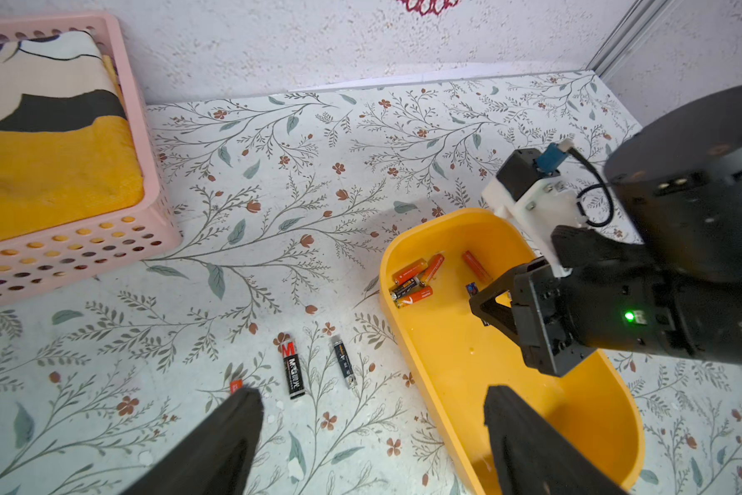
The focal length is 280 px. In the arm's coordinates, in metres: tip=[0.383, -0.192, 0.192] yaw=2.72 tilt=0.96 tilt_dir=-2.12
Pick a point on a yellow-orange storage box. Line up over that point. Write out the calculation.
Yellow-orange storage box: pixel (471, 366)
Going straight down, the gripper lands at: (346, 400)
Offset right in the picture: about 0.125 m
Offset up in the picture: about 0.027 m
Picture right, in the arm's axes = (cos(yaw), sin(yaw)) = (cos(2.72), sin(2.72)) = (-0.912, 0.409)
Picture up, in the arm's axes = (-sin(yaw), cos(yaw)) = (-0.409, -0.912)
Move = offset right * picture right + offset up * picture up = 0.125 * (-0.912, 0.409) + 0.027 * (-0.409, -0.912) = (-0.125, 0.027) m
New position = tip + move = (0.383, -0.192) + (-0.125, 0.027) = (0.258, -0.165) m
Distance to move = sqrt((-0.125)^2 + 0.027^2) = 0.128 m
Lined up before the move (within 0.02 m)? 0.128 >= 0.02, so no
